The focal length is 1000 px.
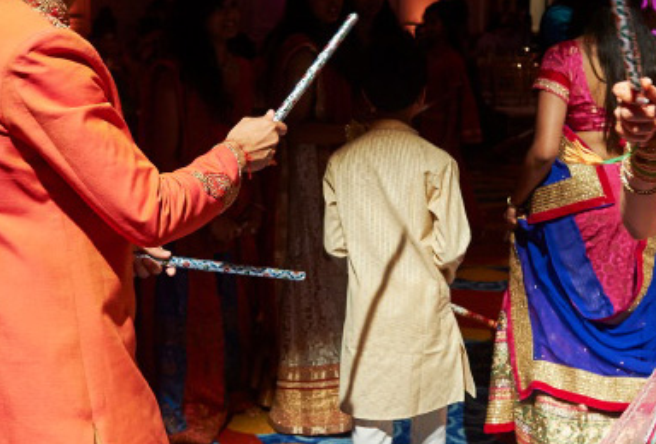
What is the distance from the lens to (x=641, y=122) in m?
1.33

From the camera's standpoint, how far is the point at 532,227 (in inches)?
113

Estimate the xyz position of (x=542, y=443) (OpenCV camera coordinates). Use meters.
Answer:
(0.63, 0.64, 2.90)

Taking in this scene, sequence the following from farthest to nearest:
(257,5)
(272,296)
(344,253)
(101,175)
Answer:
(257,5)
(272,296)
(344,253)
(101,175)

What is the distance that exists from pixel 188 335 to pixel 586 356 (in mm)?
1286

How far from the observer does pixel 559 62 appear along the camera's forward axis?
2.71 metres

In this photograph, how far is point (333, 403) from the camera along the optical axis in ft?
11.2

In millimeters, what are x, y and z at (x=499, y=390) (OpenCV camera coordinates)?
(523, 510, 3026)

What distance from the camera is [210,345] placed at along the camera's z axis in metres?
3.33

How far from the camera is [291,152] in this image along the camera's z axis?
3.37 metres

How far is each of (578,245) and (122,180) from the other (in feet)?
5.65

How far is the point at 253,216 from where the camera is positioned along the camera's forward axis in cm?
339

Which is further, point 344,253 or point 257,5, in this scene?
point 257,5

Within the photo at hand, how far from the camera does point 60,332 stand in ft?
4.68

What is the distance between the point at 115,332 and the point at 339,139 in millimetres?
1880

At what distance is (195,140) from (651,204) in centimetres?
190

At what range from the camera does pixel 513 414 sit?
302 centimetres

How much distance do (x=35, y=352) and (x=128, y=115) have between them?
2.81 metres

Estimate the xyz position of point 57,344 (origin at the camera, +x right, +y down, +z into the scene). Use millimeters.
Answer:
(-373, 169, 1426)

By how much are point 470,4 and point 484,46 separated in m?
2.99

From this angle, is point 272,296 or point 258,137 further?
point 272,296

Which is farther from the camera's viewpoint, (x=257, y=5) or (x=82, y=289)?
(x=257, y=5)

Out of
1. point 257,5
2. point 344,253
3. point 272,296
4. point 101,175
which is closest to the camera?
point 101,175
